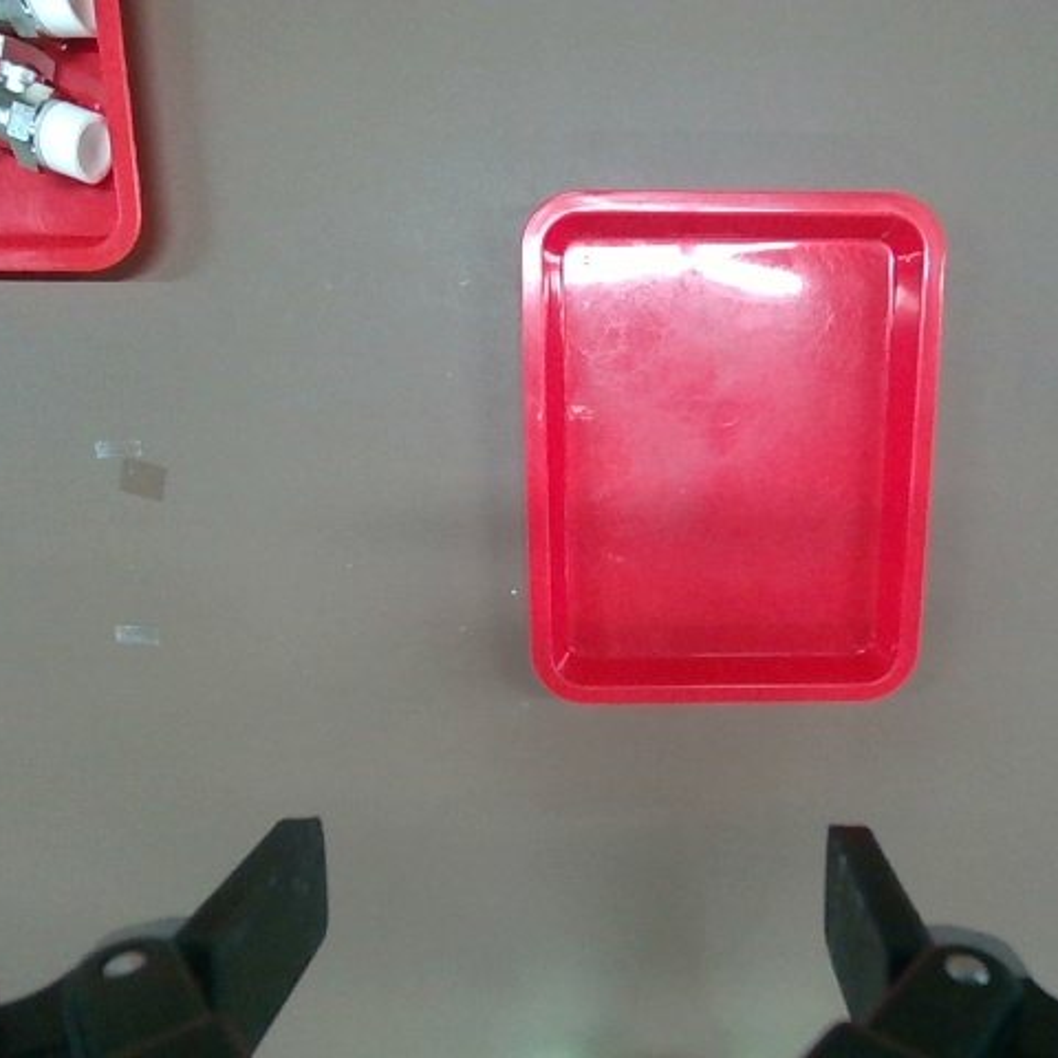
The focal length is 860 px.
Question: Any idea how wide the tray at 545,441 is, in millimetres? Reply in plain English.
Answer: The tray at 545,441 is roughly 267mm across.

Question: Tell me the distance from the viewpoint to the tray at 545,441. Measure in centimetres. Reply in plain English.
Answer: In camera coordinates, the tray at 545,441 has a depth of 55cm.

